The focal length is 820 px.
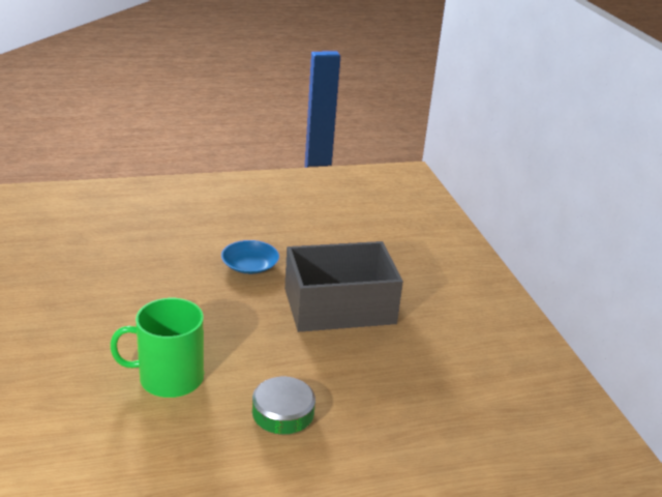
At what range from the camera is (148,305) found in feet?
3.737

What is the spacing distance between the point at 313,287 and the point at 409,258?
0.300 meters

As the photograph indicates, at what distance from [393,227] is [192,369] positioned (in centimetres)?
58.3

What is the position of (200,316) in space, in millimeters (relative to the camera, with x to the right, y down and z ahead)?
(-181, 94, 1137)

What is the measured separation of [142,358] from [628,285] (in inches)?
26.69

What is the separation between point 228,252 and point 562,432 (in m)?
0.632

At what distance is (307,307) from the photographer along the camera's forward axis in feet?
4.126

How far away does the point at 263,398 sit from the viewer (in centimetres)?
109.8

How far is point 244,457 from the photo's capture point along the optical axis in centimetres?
105.3

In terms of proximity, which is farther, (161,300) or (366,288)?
(366,288)

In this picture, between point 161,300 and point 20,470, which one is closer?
point 20,470

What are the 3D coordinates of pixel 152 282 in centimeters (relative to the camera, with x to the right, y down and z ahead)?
(-29.7, 5.6, 136.5)

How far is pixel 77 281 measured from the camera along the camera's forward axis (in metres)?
1.352

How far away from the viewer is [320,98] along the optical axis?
2481 millimetres

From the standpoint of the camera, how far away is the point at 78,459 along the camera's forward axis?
1030 millimetres

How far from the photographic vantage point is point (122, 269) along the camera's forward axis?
4.559ft
